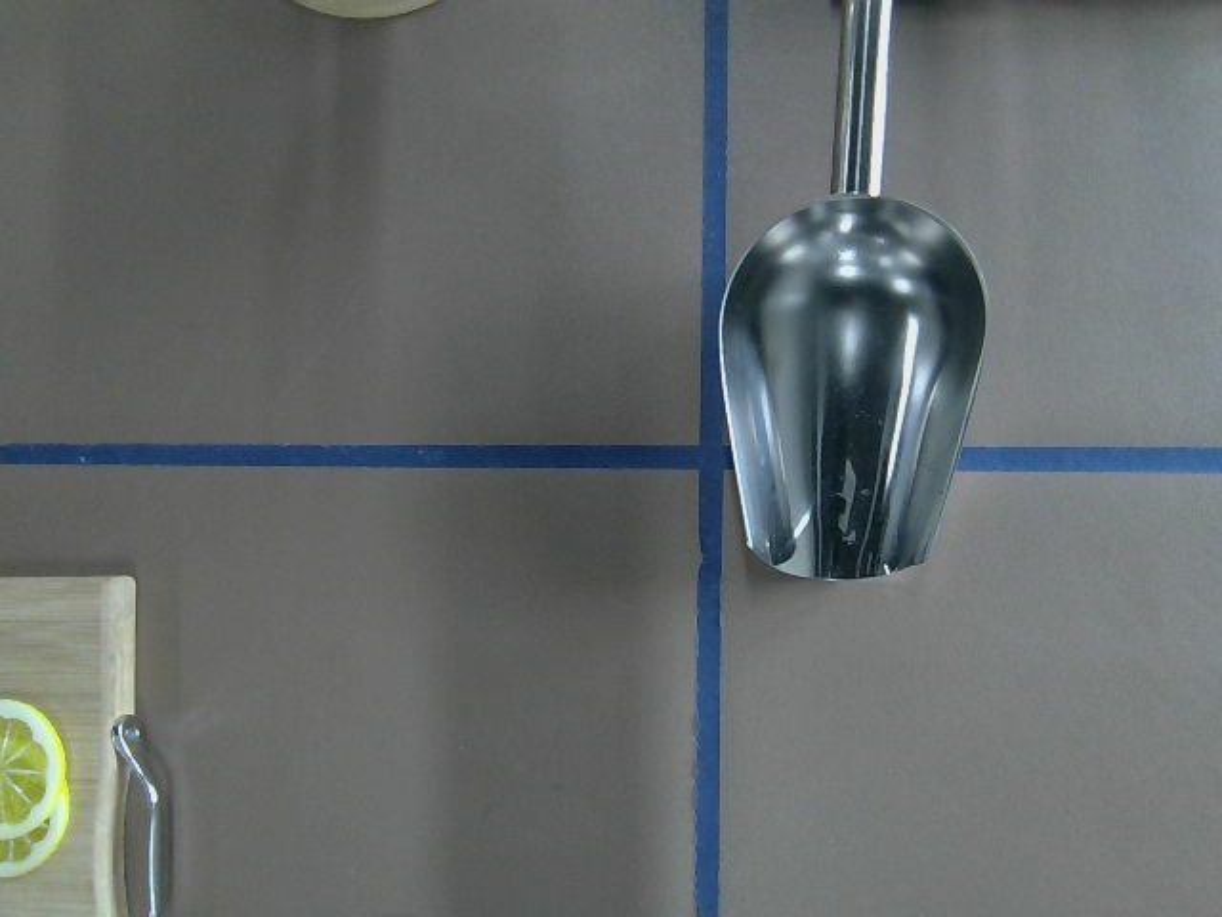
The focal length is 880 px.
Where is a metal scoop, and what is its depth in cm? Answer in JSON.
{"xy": [854, 304], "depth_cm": 33.3}
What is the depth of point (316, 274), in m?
0.400
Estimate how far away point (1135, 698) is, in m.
0.347
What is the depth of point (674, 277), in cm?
38.0
